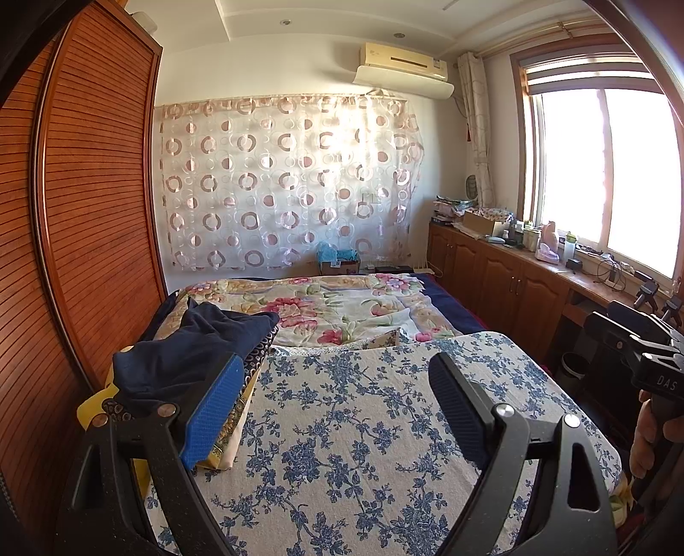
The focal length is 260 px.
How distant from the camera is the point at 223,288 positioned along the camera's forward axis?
4.155ft

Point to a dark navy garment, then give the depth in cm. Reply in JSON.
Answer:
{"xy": [188, 355], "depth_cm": 30.2}

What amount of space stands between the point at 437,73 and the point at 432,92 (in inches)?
8.20

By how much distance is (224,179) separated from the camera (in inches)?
71.47

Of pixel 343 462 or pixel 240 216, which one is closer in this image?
pixel 343 462

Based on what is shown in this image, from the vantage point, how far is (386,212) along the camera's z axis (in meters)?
2.183

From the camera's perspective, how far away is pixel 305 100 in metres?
1.719

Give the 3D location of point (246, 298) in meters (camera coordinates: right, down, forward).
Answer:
(-0.412, 0.044, 1.183)

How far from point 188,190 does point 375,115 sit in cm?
164.5

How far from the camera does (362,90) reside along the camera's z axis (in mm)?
1779

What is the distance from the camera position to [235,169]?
5.929ft

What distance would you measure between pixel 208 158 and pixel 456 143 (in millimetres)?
2242

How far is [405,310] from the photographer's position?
1.183 m

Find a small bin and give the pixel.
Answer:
[573,368]

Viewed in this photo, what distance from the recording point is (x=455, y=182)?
2.243m

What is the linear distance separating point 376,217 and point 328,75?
1.340 metres

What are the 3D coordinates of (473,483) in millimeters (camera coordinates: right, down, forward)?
(165, 234, 221)

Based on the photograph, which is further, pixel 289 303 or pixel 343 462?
pixel 289 303

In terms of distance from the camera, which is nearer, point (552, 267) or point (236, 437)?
point (236, 437)

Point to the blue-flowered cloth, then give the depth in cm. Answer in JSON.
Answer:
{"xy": [342, 428], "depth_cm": 32.3}

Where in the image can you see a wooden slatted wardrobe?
(86,214)

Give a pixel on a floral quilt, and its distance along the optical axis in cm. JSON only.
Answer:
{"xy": [334, 308], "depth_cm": 115.4}
